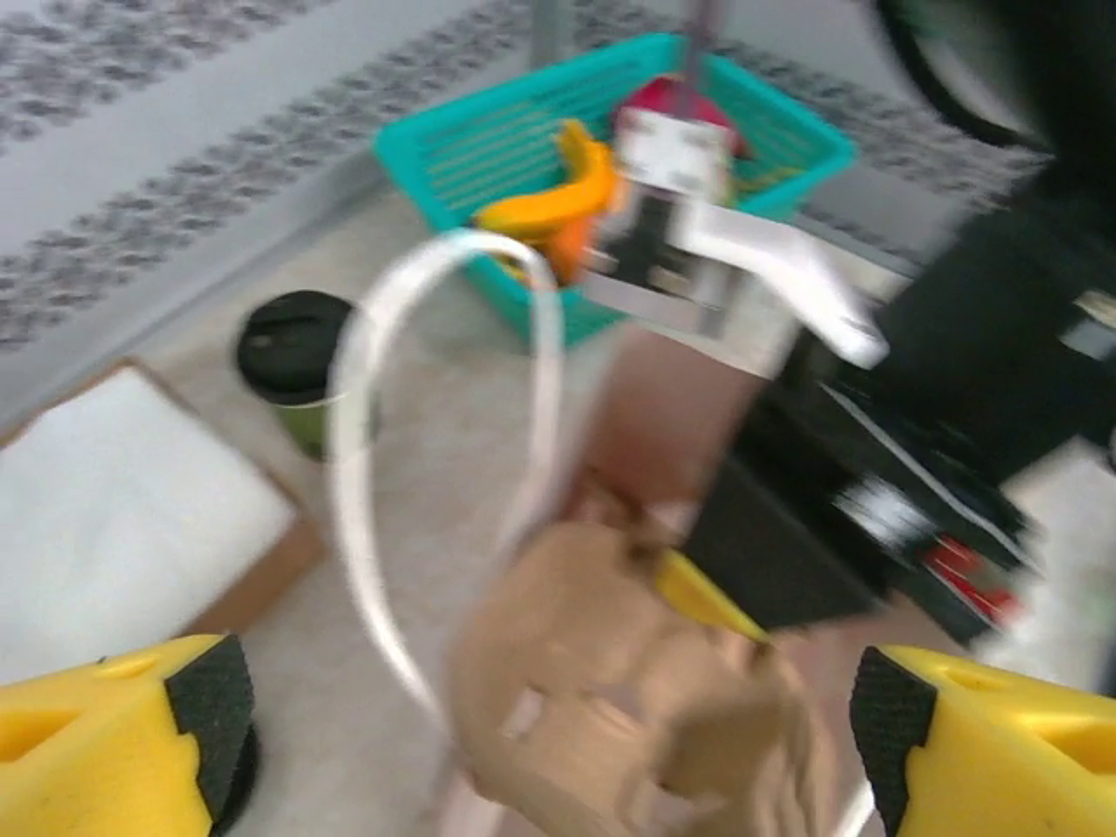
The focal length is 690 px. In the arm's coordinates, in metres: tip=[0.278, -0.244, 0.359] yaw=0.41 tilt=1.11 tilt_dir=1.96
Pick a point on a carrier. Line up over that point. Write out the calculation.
Carrier: pixel (646, 682)
Spot straight below the gripper: (534, 803)
Gap right in the picture ~ 0.035 m
Gap up in the picture ~ 0.038 m
Picture right, in the arm's axes = (cos(yaw), sin(yaw)) = (cos(0.41), sin(0.41)) = (0.917, 0.399)
Picture up, in the arm's axes = (-sin(yaw), cos(yaw)) = (-0.399, 0.917)
Move = gap right * picture right + gap up * picture up = 0.035 * (0.917, 0.399) + 0.038 * (-0.399, 0.917) = (0.017, 0.049) m
New position = tip + move = (0.278, -0.244) + (0.017, 0.049) = (0.295, -0.195) m
Distance to move = sqrt(0.017**2 + 0.049**2) = 0.052 m
Lined up to begin with (within 0.02 m)? 0.052 >= 0.02, so no
